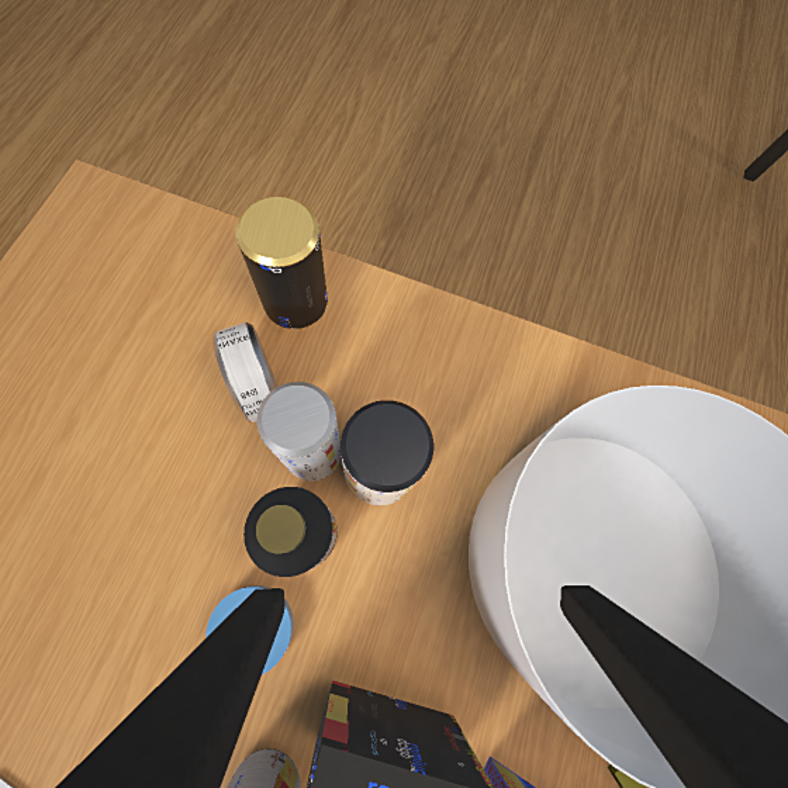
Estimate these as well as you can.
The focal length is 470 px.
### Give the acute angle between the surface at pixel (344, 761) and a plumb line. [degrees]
90°

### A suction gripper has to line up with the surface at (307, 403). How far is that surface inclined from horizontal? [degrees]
0°

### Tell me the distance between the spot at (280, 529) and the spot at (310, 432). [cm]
6.4 centimetres

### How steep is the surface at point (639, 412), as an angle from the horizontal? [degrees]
86°

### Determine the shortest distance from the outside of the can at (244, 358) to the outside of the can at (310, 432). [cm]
1.4 centimetres

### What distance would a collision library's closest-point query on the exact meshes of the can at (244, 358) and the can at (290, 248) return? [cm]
2.7 centimetres

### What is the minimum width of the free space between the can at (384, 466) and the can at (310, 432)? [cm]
0.5 centimetres

